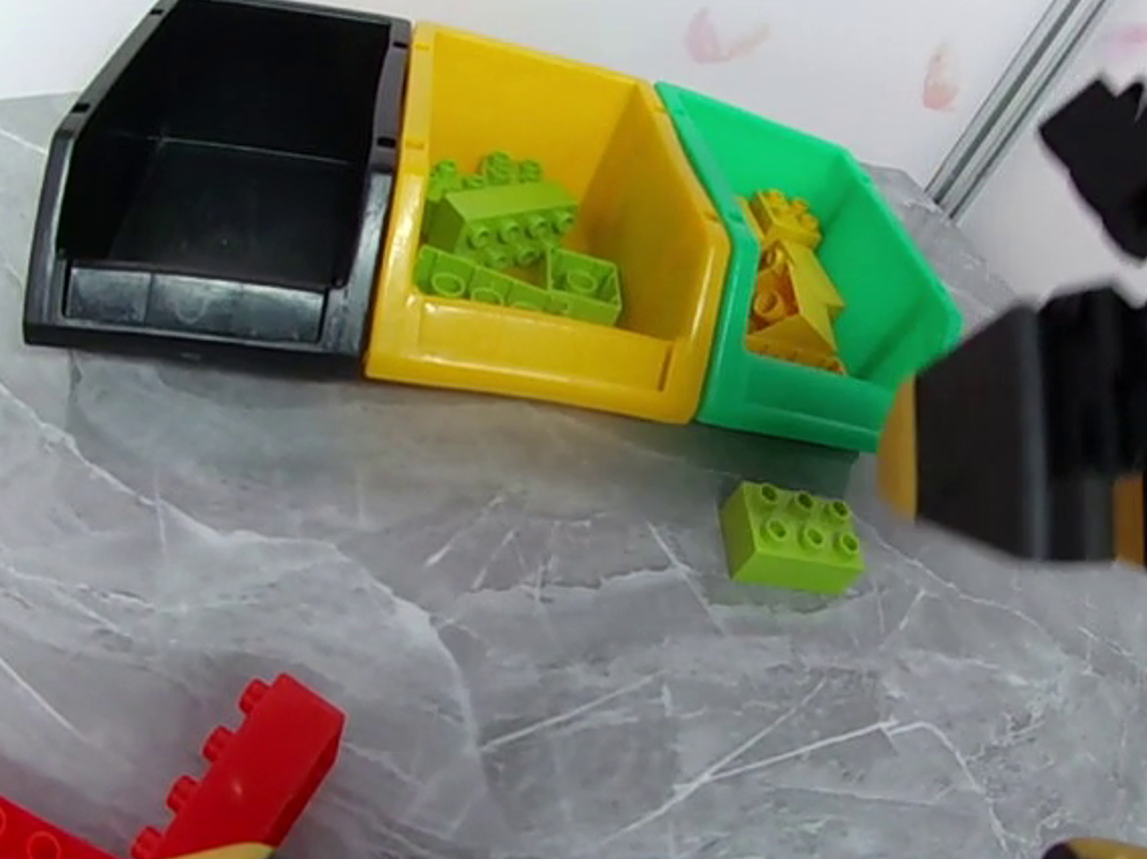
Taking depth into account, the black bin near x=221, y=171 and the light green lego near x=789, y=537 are 11.6 inches apart.
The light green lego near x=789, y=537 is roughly 1.4 inches across.
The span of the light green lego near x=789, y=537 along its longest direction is 2.1 inches.
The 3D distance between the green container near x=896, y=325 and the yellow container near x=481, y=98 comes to 8.7 inches.
